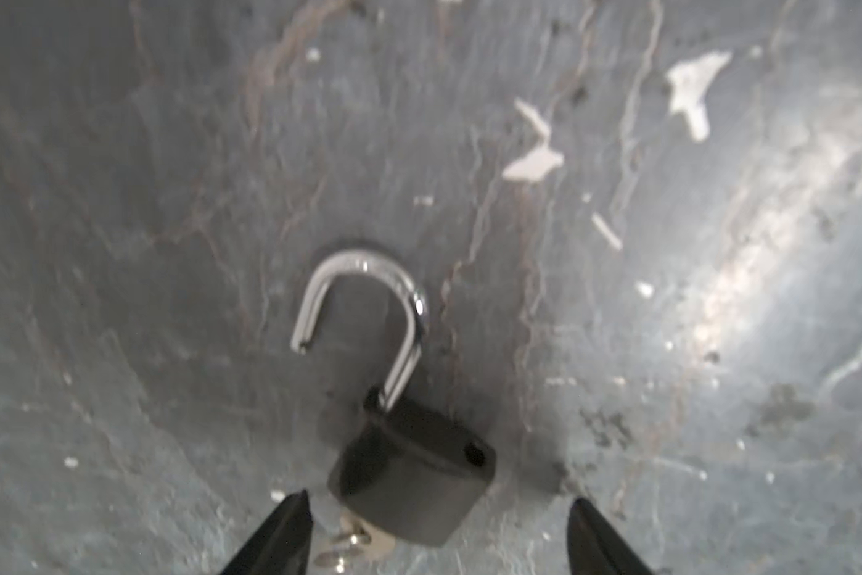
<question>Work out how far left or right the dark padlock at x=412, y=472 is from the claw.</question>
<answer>0.4 cm left</answer>
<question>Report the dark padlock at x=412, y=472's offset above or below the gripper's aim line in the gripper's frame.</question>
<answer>1.3 cm up</answer>
